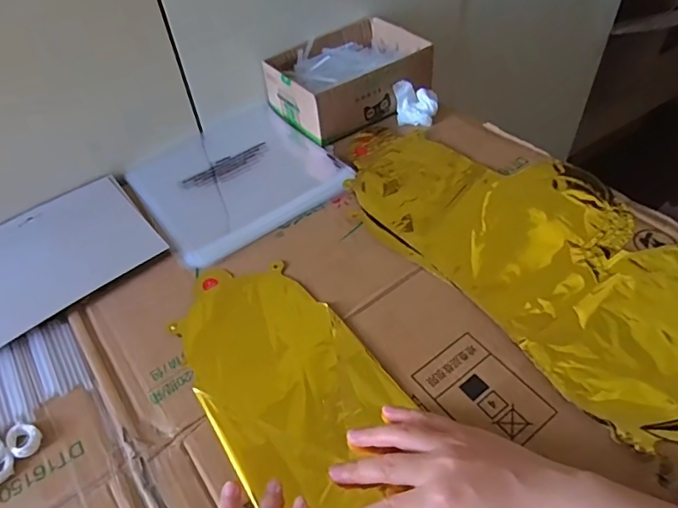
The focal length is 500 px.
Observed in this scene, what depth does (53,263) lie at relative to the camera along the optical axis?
0.507 metres

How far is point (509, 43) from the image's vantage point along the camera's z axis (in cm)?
130.4

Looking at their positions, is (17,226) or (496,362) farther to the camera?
(17,226)

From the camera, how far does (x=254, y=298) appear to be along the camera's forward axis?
0.465 metres

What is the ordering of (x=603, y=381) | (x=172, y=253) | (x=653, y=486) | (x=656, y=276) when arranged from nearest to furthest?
(x=653, y=486) → (x=603, y=381) → (x=656, y=276) → (x=172, y=253)

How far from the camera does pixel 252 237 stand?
1.718ft

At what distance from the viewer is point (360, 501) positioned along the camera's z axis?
1.165ft

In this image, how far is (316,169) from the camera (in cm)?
59.4

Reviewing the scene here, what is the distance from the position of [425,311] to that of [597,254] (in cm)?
17.3

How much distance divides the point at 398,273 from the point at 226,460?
0.727ft

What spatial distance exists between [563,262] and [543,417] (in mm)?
153

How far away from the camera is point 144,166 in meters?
0.632

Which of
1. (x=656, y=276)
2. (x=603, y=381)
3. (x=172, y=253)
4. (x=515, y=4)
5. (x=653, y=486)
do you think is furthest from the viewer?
(x=515, y=4)

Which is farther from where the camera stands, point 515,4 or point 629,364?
point 515,4

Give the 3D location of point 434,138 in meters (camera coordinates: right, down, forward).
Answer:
(0.116, -0.142, 0.624)

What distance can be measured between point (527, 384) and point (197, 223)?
0.360 metres

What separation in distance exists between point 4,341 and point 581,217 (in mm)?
570

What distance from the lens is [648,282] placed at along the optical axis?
1.498 feet

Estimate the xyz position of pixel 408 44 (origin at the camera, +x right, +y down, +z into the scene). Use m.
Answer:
(0.091, -0.277, 0.669)

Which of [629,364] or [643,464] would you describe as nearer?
[643,464]

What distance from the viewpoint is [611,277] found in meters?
0.458

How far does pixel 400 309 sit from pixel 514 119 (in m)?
1.136

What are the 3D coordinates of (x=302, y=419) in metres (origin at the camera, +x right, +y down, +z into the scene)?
(-0.029, 0.128, 0.388)
